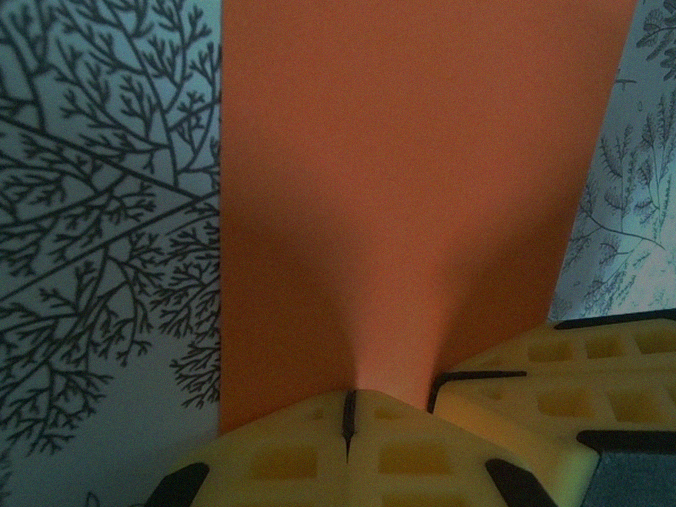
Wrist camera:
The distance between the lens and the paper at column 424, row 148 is 84 mm.
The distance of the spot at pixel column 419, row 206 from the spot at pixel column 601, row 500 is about 63 mm.
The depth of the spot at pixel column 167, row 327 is 63 mm.
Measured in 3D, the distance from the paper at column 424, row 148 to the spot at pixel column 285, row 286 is 37 mm.
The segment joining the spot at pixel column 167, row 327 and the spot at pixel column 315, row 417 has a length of 32 mm.
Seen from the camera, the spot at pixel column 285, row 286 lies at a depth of 74 mm.
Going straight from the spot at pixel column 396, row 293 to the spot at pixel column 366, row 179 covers 27 mm.
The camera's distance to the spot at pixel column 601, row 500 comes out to 79 mm.
